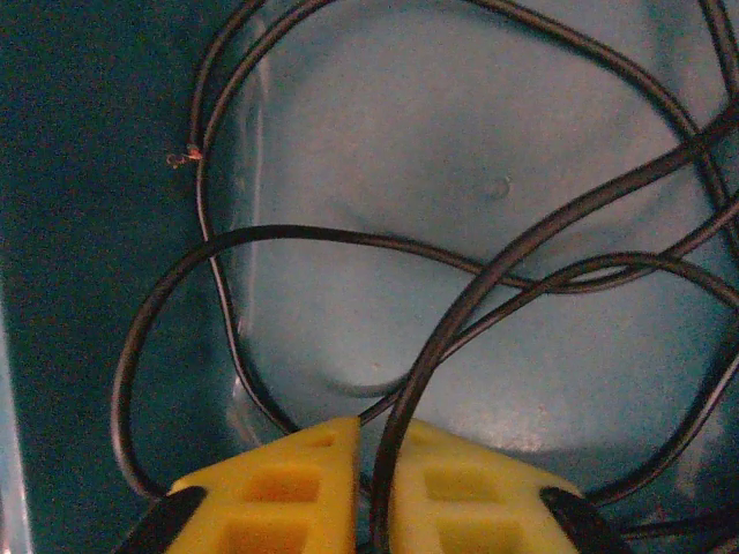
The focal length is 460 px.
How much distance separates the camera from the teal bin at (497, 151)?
The range from the camera to the teal bin at (497, 151) is 10.9 centimetres.
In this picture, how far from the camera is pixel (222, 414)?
The estimated depth of pixel (222, 414) from the camera is 13.7 centimetres.
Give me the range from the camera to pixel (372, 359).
The distance between the camera and pixel (372, 359) comes out to 12.9 centimetres.
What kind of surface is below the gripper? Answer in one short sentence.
It is the smooth, blue-teal bottom of what looks like a plastic bin.
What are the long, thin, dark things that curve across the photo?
Black cables or cords
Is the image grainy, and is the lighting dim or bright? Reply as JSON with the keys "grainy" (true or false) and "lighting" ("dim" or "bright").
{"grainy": true, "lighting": "dim"}
